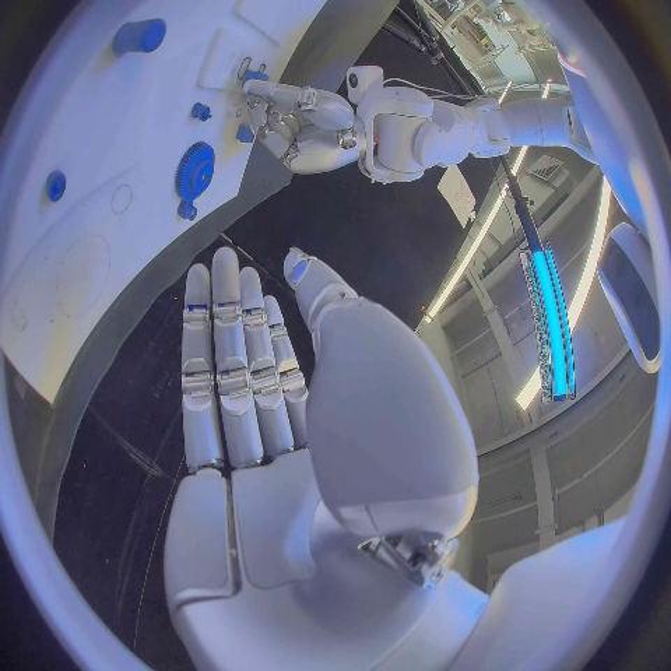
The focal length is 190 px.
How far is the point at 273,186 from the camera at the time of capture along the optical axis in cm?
52.3

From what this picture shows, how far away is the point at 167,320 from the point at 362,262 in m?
0.975

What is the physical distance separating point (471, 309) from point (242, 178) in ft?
10.427

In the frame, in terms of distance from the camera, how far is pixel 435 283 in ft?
3.581

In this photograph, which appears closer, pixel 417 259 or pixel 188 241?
pixel 188 241

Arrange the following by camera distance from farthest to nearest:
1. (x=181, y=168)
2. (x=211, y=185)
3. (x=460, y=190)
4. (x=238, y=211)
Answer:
(x=460, y=190)
(x=238, y=211)
(x=211, y=185)
(x=181, y=168)

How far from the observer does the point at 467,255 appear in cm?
207.2

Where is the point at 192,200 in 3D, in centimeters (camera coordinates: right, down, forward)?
(-17.4, -13.7, 17.9)

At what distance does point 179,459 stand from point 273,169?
2.725 feet

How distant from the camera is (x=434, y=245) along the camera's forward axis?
100.4cm

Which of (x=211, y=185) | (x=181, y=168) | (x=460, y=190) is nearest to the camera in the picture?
(x=181, y=168)

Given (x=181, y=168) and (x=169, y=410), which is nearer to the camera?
(x=181, y=168)

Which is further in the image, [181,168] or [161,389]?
[161,389]

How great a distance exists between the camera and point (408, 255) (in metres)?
1.017

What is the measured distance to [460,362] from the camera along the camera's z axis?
2.564 meters

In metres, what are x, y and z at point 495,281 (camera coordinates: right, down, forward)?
(2.607, -0.671, 2.229)

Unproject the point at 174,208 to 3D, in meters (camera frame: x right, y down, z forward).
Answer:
(-0.193, -0.126, 0.167)

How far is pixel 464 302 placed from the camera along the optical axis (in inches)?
98.71

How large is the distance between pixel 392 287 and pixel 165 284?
42.46 inches

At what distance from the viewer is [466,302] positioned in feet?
8.165

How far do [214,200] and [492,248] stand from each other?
3.566m

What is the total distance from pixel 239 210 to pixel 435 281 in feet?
3.755

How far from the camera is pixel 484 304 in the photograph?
2.092 m
